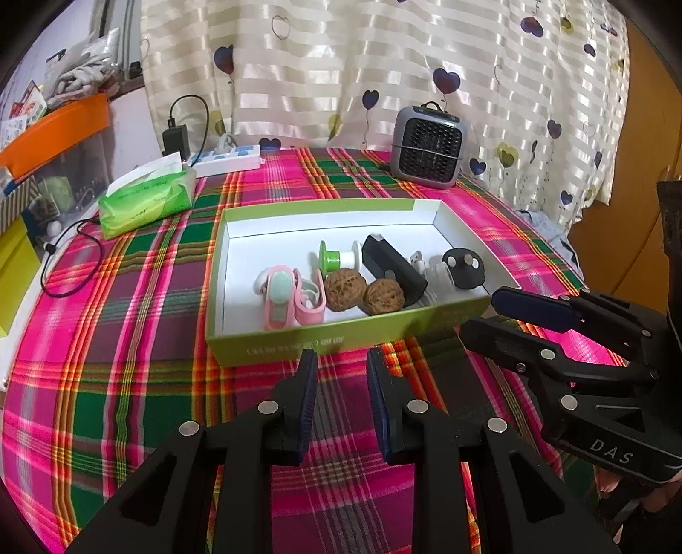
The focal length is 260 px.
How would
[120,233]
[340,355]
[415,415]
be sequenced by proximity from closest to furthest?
[415,415] → [340,355] → [120,233]

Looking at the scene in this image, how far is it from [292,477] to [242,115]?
0.550 meters

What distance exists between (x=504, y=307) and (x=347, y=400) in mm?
116

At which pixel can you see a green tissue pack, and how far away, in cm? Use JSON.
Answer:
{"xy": [147, 198], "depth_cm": 25.0}

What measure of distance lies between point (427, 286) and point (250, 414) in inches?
6.51

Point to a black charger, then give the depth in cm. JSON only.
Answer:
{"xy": [176, 136], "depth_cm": 32.5}

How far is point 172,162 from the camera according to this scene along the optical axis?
0.873 ft

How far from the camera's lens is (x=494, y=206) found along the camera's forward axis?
40.5 cm

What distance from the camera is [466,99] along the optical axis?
0.435m

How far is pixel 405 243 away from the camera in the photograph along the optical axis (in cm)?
27.3

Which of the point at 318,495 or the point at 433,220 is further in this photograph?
the point at 433,220

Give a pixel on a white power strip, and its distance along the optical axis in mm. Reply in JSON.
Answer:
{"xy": [226, 160], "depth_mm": 372}

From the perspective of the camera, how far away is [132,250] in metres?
0.228

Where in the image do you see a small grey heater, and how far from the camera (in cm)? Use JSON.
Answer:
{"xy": [429, 147], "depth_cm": 35.9}

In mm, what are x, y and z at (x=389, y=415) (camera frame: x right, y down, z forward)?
(15, 40, 76)

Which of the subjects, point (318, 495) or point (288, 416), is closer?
point (288, 416)

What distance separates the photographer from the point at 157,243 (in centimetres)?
23.9

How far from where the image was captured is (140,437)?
4.35 inches

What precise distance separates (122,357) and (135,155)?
1.654ft

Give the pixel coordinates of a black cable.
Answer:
[66, 294]

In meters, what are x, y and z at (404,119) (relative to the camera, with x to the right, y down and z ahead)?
(0.099, -0.266, 0.339)

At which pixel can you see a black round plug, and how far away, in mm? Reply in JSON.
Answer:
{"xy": [465, 268], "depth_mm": 224}

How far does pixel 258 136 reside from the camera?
45.1 centimetres
